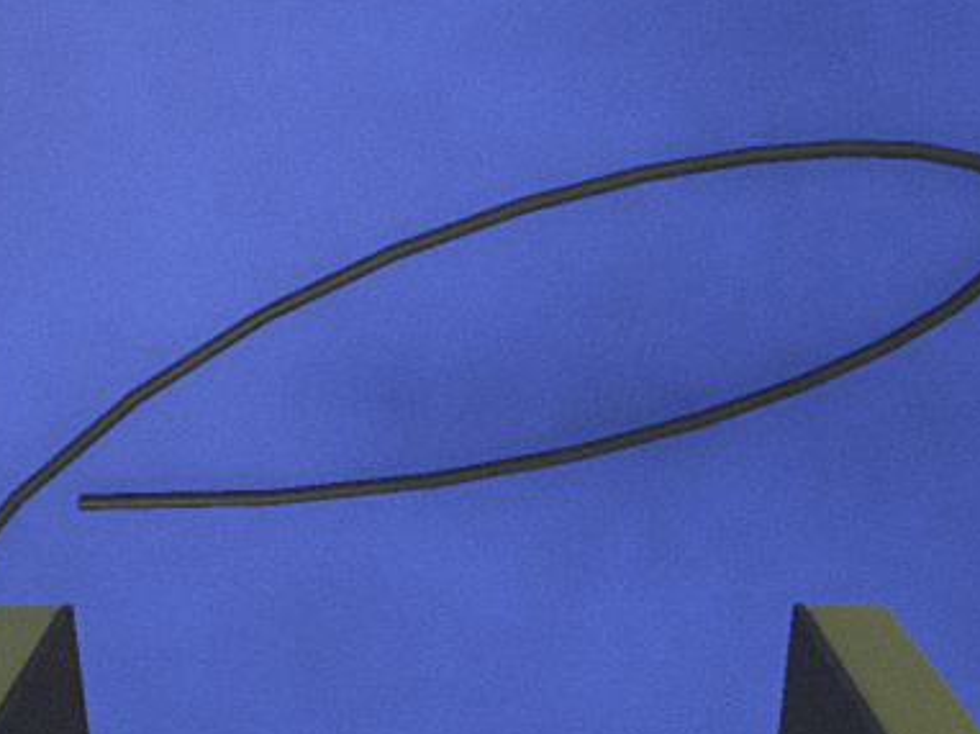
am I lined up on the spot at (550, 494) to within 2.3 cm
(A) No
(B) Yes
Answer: (A) No
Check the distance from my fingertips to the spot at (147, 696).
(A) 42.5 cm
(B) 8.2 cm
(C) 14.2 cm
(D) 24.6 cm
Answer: (C) 14.2 cm
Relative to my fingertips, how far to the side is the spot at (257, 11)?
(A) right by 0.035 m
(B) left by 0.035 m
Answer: (B) left by 0.035 m
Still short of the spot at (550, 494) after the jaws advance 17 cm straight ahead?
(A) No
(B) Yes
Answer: (A) No
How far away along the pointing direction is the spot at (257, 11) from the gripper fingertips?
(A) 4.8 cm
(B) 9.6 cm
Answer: (B) 9.6 cm
